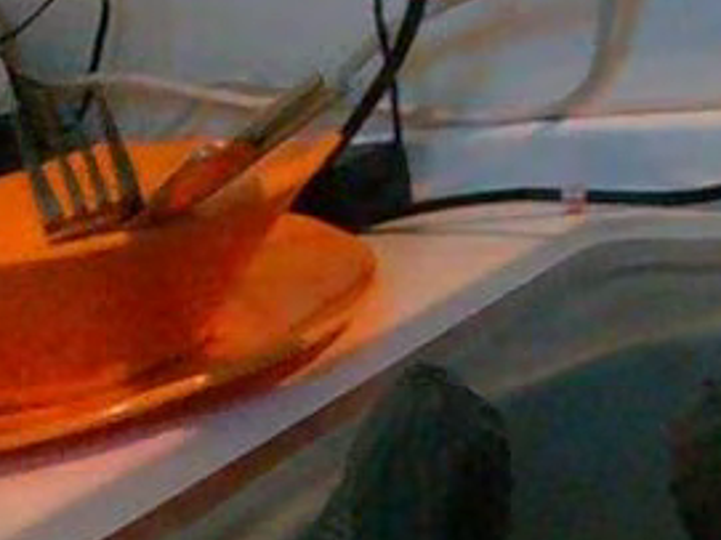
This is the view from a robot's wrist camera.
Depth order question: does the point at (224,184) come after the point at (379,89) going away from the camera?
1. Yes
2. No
2
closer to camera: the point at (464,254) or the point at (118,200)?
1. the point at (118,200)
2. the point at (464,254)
1
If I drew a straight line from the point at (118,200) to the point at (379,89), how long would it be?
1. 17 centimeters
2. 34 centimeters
1
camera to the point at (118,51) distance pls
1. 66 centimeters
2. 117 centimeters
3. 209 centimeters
1
